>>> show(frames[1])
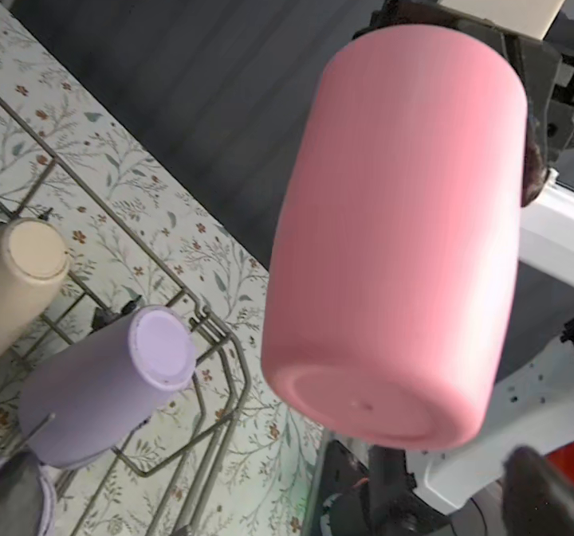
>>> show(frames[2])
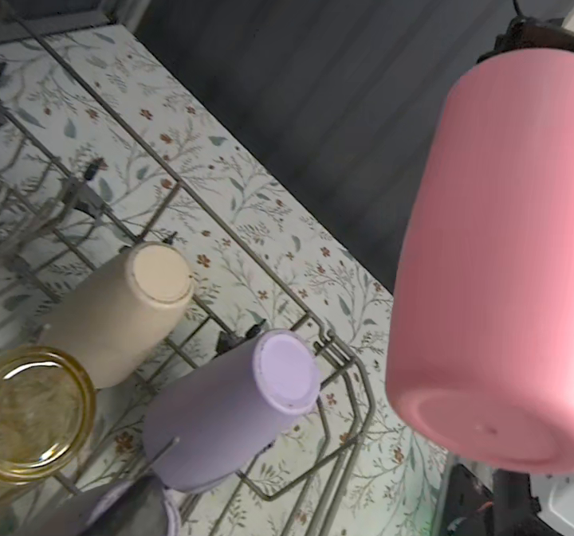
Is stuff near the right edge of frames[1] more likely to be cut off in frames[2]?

Yes

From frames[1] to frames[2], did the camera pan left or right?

Left

